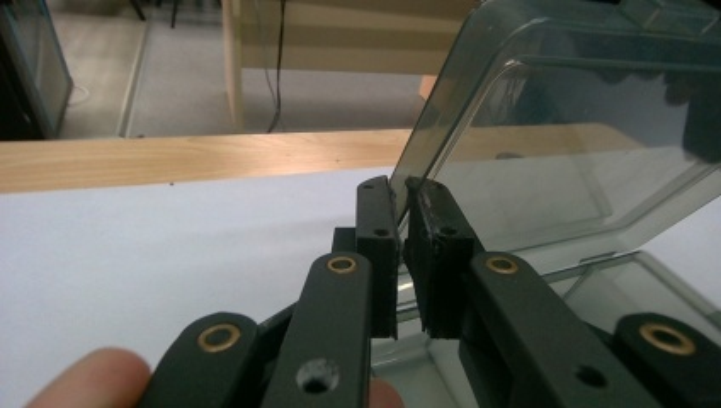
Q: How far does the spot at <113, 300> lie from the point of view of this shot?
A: 0.19 m
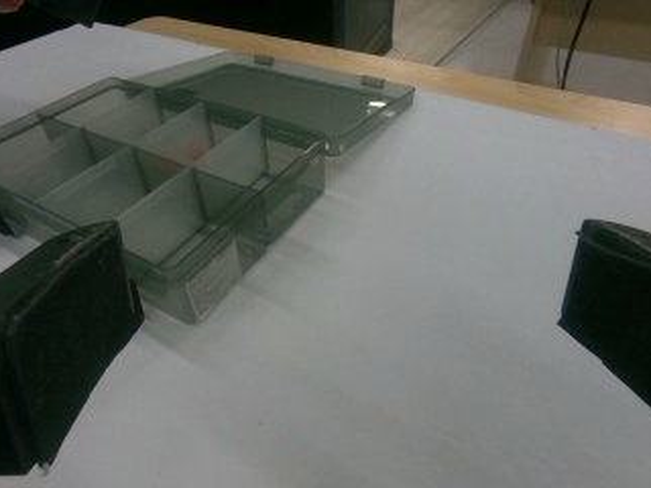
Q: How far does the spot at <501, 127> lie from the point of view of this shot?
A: 0.34 m
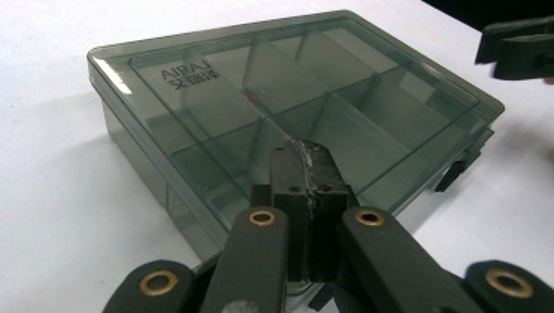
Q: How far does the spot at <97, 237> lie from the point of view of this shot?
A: 0.13 m
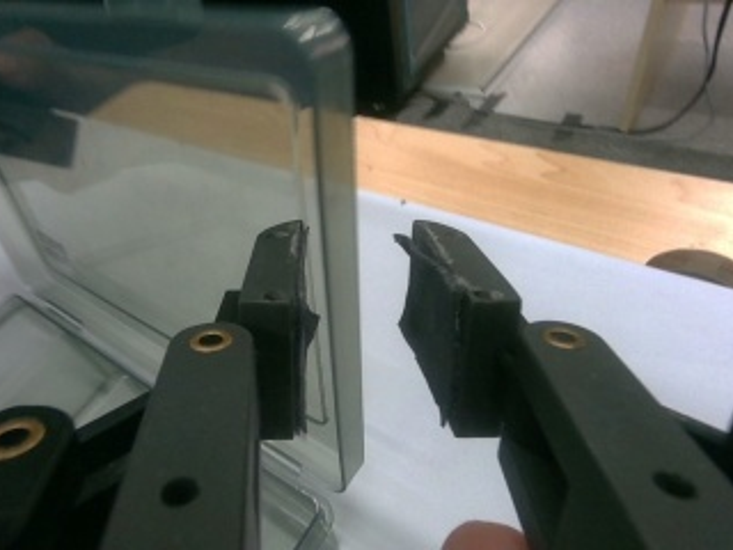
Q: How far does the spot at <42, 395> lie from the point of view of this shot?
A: 0.20 m
